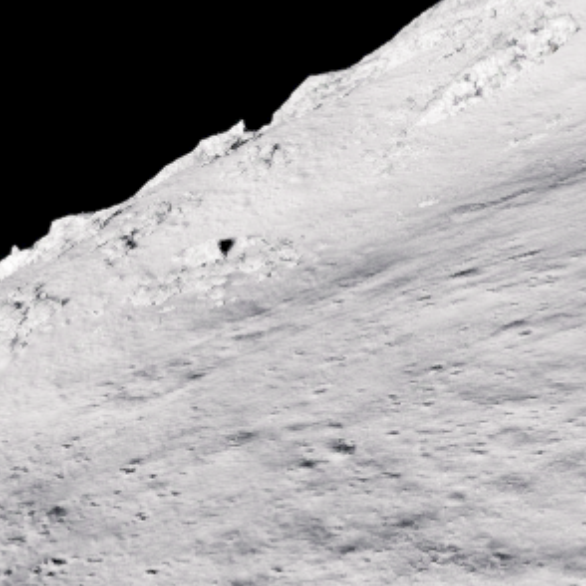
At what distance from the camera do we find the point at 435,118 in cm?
4668

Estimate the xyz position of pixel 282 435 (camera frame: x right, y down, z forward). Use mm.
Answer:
(-331, 4130, 17796)

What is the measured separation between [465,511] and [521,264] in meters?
11.7

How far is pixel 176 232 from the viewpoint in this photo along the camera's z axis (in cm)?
4628

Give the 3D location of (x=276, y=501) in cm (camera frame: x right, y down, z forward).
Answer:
(-42, 506, 1476)

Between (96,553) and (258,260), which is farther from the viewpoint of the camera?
(258,260)

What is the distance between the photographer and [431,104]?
47614mm

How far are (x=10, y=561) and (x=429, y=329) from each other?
14409 mm

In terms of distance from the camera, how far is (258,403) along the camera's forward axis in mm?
20606

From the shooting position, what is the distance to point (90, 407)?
95.2 feet

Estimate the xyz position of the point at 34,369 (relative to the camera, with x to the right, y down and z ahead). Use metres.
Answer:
(-14.85, 4.57, 36.32)

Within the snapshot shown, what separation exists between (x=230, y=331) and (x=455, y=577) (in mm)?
21045

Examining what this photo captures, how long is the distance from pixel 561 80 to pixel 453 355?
3192 centimetres

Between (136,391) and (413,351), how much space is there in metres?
14.1

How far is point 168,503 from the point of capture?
16.8 meters

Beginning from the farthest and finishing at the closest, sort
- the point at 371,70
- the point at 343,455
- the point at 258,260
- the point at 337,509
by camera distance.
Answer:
the point at 371,70 → the point at 258,260 → the point at 343,455 → the point at 337,509

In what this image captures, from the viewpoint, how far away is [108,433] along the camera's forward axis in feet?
80.2

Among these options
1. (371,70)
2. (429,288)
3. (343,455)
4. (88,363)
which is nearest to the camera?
(343,455)

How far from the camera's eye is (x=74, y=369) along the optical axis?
34441mm

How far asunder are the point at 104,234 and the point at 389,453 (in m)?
40.8

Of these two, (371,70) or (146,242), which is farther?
(371,70)

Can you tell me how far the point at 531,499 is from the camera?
11511mm
